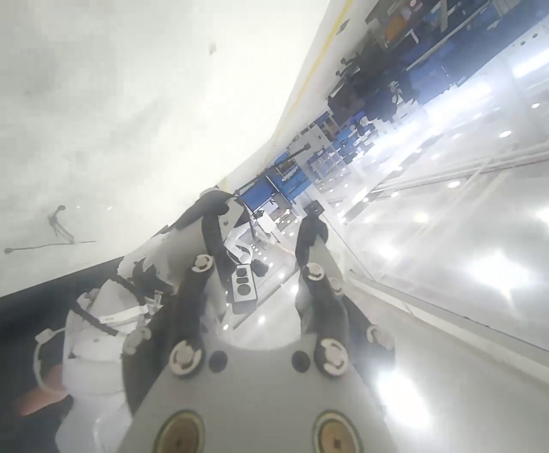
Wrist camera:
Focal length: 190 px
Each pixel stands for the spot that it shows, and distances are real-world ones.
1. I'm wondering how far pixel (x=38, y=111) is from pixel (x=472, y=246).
around 9.03 meters
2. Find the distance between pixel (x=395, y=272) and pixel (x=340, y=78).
around 7.67 meters
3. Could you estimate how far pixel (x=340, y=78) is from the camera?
around 3.44 meters
